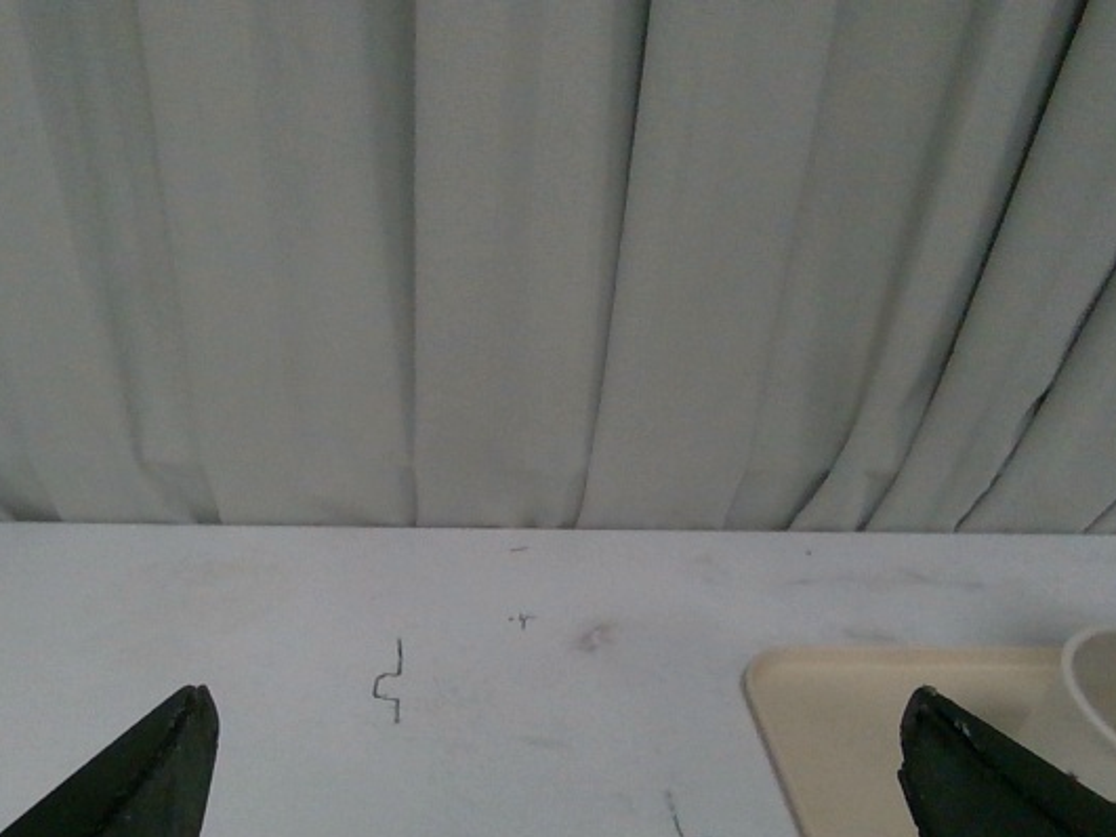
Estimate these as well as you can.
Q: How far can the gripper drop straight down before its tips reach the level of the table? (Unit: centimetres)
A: About 26.0 centimeters
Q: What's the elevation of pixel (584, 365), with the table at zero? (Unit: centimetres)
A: About 14.0 centimeters
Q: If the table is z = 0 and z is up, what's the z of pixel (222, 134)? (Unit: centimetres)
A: About 27.2 centimeters
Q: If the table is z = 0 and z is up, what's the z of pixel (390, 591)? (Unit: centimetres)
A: About 0.0 centimeters
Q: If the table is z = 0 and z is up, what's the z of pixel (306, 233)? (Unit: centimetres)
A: About 21.9 centimeters
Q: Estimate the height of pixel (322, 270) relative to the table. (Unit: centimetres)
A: About 19.8 centimeters
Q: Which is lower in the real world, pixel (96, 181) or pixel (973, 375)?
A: Pixel (973, 375)
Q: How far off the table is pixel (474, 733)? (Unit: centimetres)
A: About 0.0 centimeters
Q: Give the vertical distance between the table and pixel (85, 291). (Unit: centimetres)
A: About 18.4 centimeters
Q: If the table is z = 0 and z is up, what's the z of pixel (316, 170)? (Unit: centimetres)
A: About 25.3 centimeters
